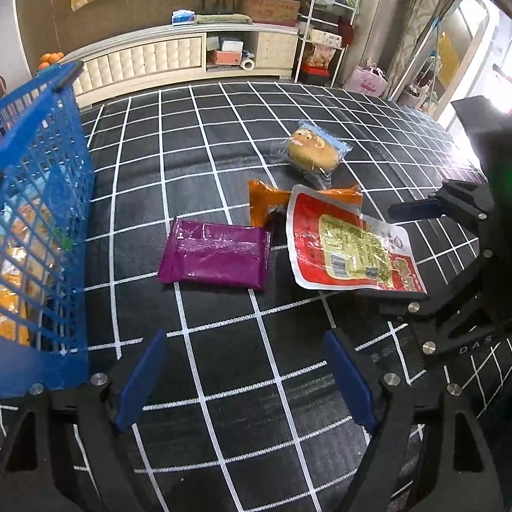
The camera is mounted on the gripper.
After rotating the image 360 degrees, is the white grid on the left or right of the wrapped bun?
Answer: left
Going sideways from the left border of the picture to the wrapped bun, would the path cross the white grid's horizontal position?
Answer: yes
If a scanner moves across this frame right to left, which of the red snack pouch or the orange packet seen at column 272, row 199 gets scanned earlier?
Answer: the red snack pouch
Suppose I flip the picture like a mirror. Where does the red snack pouch land relative to the purple packet seen at column 214, row 256: left or right?
Answer: left
If the white grid were perfectly sharp in this shot, would any blur on the wrapped bun come from it being behind the focus or in front of the focus?
Answer: behind the focus
